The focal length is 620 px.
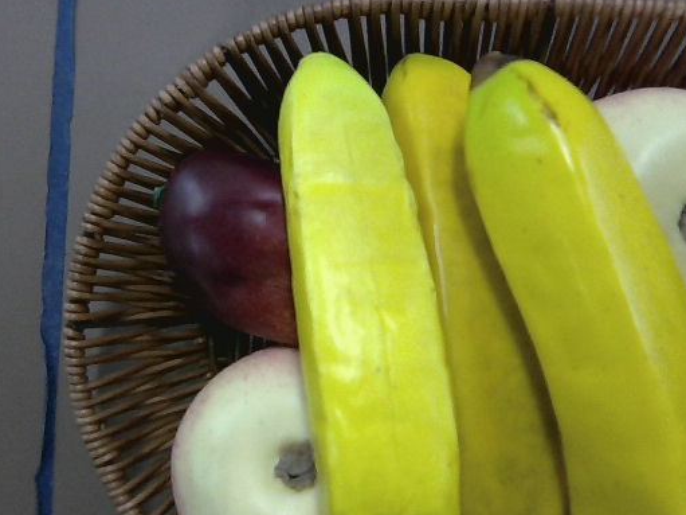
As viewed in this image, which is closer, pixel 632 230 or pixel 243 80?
pixel 632 230

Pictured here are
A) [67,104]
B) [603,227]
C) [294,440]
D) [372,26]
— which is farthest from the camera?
[67,104]

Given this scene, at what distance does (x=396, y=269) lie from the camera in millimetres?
155

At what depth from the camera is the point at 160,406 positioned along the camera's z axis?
23.9 cm

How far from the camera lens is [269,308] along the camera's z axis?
0.648 feet

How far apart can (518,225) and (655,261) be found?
0.031 m

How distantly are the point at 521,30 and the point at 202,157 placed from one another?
0.114m

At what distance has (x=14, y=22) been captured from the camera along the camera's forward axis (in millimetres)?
259

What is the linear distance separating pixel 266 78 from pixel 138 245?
78 millimetres

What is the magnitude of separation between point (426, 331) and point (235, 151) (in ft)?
0.389

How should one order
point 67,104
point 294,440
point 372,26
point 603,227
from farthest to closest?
1. point 67,104
2. point 372,26
3. point 294,440
4. point 603,227

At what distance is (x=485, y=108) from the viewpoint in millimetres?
154

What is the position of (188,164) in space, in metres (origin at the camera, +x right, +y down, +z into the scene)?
(-0.052, -0.031, 0.205)

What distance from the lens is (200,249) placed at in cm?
19.8

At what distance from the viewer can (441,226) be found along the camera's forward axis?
0.540 feet

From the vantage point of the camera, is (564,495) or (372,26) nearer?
(564,495)

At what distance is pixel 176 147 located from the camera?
222mm

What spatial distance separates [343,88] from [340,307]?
6.5 cm

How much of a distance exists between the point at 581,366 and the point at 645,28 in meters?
0.123

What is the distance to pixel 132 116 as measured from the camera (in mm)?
257

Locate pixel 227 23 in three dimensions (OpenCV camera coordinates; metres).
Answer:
(-0.048, -0.097, 0.253)

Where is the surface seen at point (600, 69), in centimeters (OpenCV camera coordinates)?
(8.9, -6.5, 21.8)

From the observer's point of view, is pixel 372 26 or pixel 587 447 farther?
pixel 372 26
